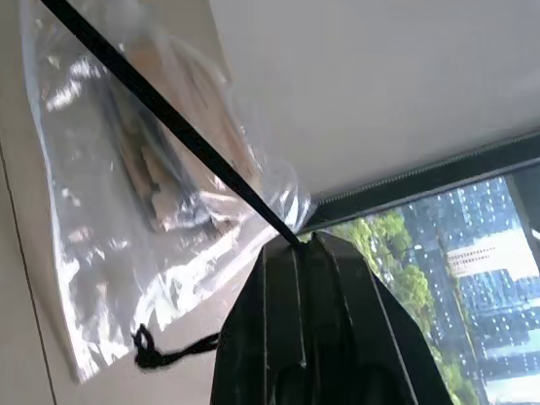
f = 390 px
how far away is the point at [355, 308] from the camera in this shot
Answer: 65 millimeters.
Say how much deeper the point at [169, 233] sits than the point at [328, 276].
Answer: 258 millimeters.
How far into the scene is the point at [64, 305], counting from the camera?
Answer: 227 millimeters.
Camera-to-point at [206, 246] range?
Answer: 378 millimeters.
Determine whether the point at [90, 277] is positioned farther from the camera than the point at [323, 291]. Write 1 for yes and 0 for no.
Answer: 1
Q: distance between the point at [355, 308] and the point at [90, 277]?
Answer: 227 millimeters.
